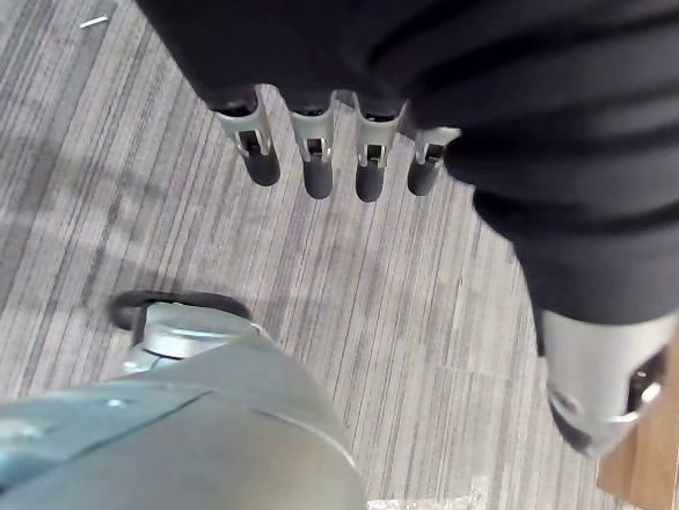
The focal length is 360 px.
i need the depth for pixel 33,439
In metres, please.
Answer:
0.112 m.
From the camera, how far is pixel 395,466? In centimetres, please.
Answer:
68.0 cm.
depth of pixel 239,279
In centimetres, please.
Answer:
59.0 cm.
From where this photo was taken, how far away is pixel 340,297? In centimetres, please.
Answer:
65.3 cm.
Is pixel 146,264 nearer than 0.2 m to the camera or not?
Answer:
No.
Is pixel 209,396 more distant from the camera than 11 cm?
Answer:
Yes.
